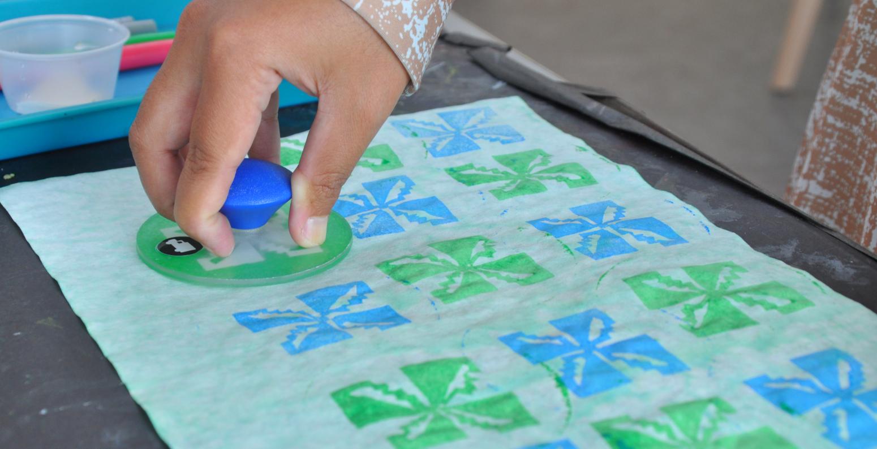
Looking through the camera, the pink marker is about 66 cm away.
